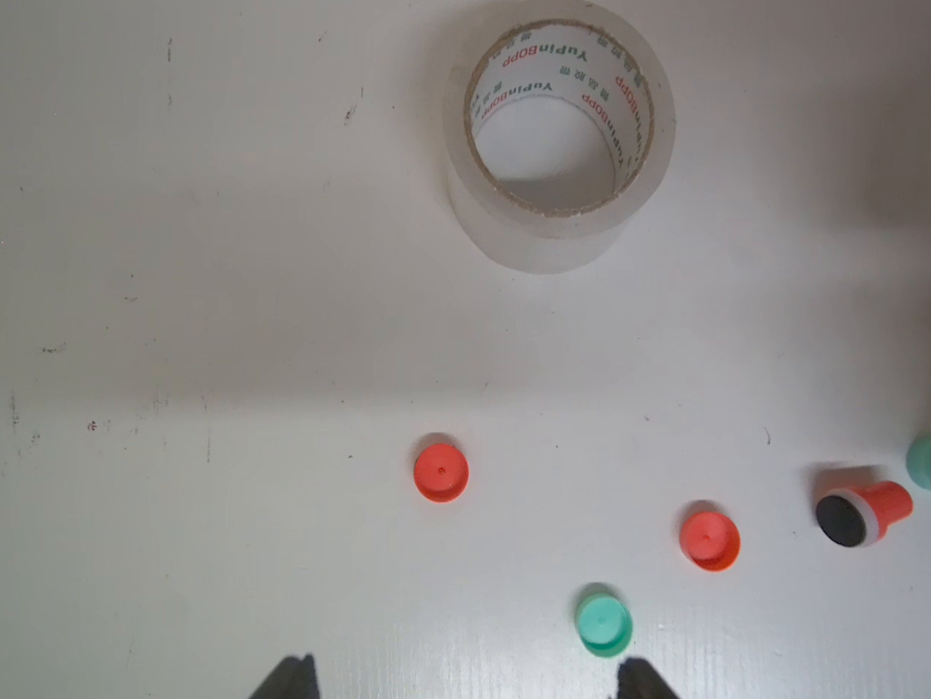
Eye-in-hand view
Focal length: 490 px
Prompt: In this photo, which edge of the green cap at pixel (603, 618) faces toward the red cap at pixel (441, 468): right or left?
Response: left

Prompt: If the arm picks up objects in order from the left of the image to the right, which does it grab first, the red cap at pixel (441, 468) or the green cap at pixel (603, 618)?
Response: the red cap

